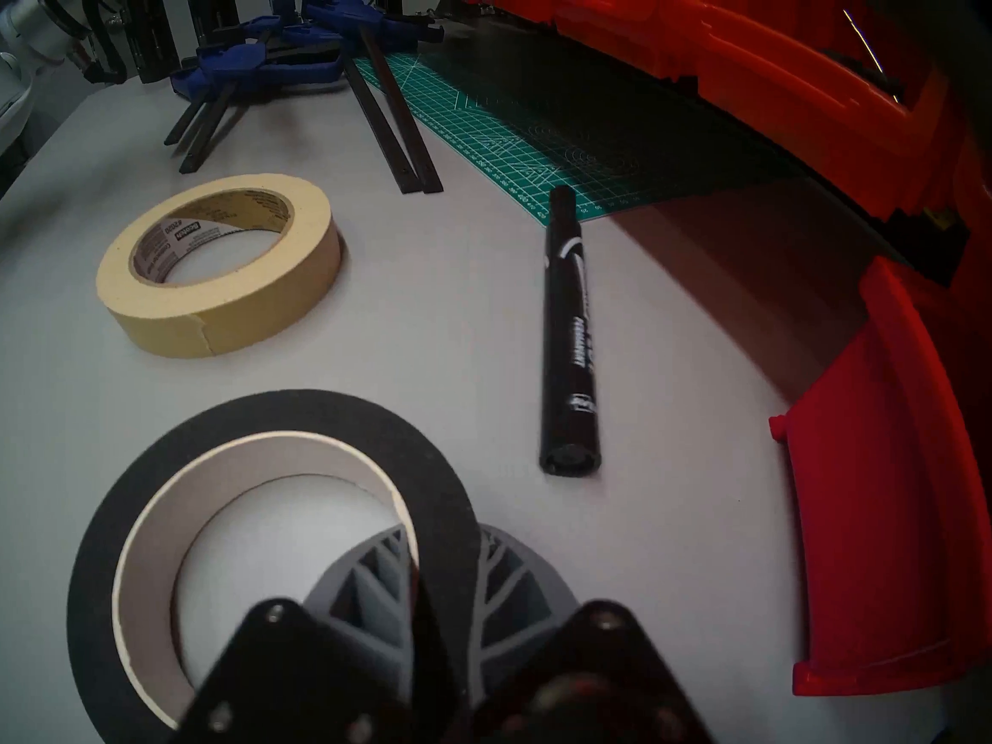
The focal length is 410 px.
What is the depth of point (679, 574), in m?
0.118
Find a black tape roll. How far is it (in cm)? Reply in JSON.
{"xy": [432, 494], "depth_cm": 11.2}
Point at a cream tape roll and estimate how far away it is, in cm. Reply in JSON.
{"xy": [228, 312], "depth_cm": 15.7}
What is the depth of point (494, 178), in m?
0.244
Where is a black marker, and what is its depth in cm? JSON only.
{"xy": [569, 409], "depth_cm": 13.0}
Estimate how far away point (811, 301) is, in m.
0.185
